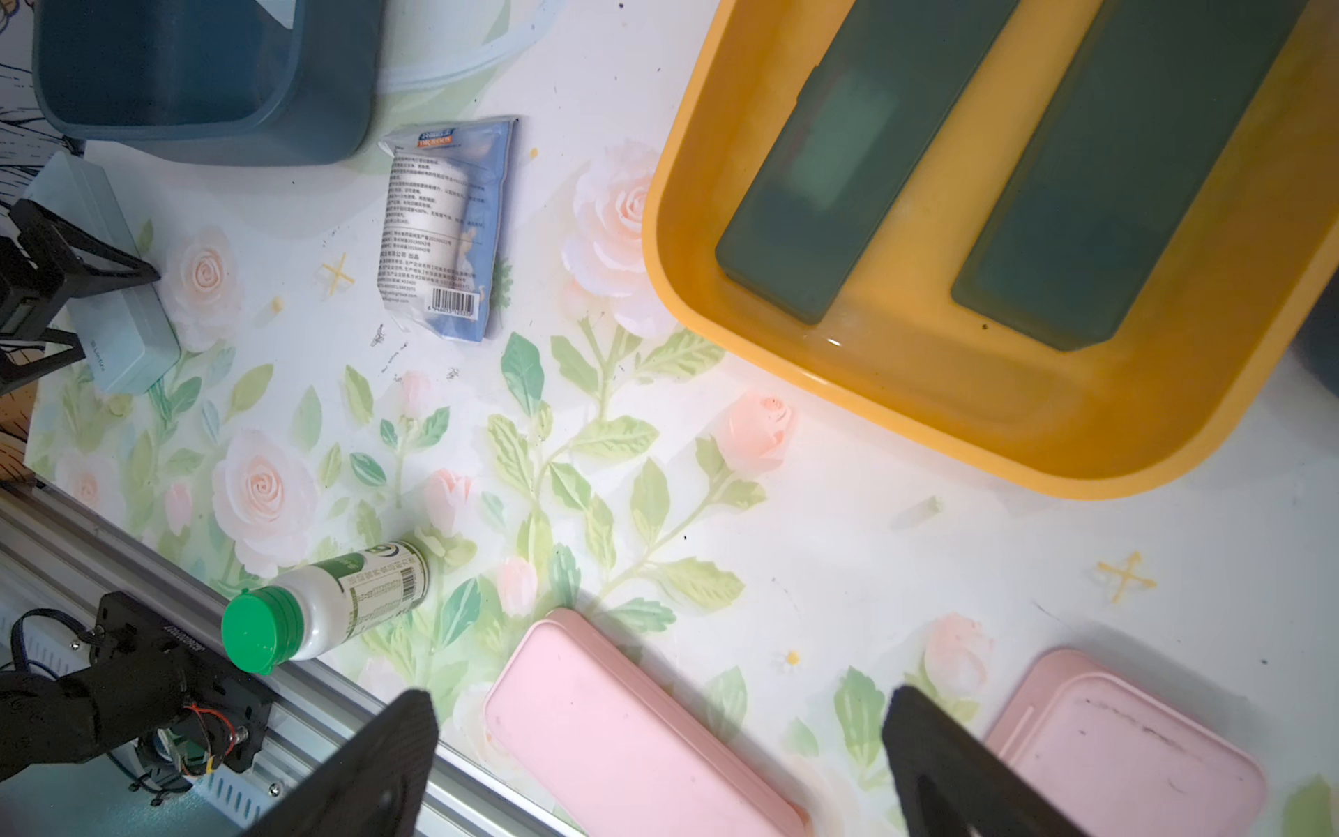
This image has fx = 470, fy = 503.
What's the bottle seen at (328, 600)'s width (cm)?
About 4.7 cm across.
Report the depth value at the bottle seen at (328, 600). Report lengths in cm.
26.8 cm or so.
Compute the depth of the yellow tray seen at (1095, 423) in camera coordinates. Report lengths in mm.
I'd say 227 mm.
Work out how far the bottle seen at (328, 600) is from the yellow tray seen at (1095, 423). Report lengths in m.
It's about 0.414 m.
